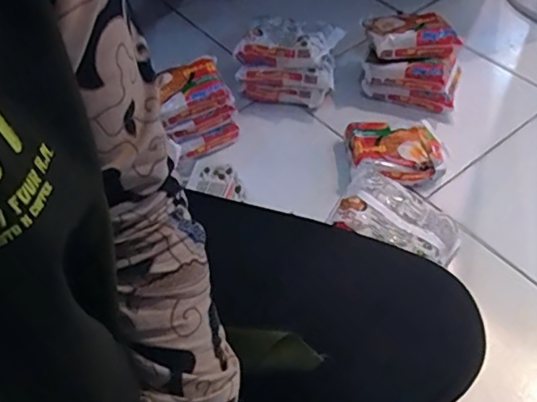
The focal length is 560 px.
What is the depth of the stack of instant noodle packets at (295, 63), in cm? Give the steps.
Edge pixels: (234, 57), (333, 57)
True size ≈ 15.0 cm
Size in pixels = 333 − 234 = 99 px
Distance = focal length × true size / size in pixels = 560 × 15.0 / 99 = 84.8 cm
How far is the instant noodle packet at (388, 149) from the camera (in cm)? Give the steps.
Edge pixels: (347, 151), (444, 153)
True size ≈ 13.3 cm
Size in pixels = √((444 − 347)² + (153 − 151)²) = 97 px
Distance = focal length × true size / size in pixels = 560 × 13.3 / 97 = 76.8 cm
